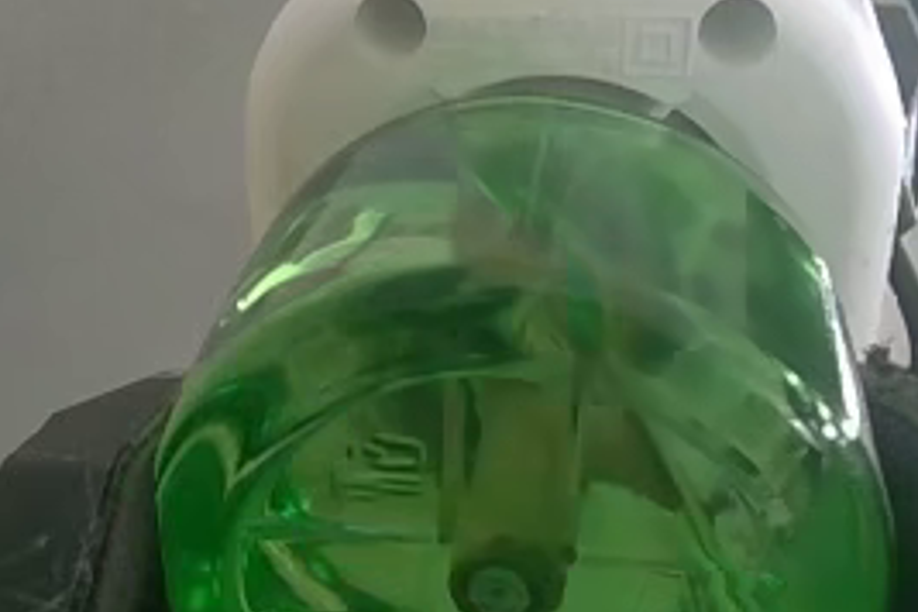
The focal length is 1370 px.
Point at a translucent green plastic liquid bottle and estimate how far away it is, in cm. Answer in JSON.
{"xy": [527, 534], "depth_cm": 7.9}
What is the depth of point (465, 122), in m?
0.093
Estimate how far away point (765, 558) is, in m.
0.076
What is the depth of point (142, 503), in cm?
8.1
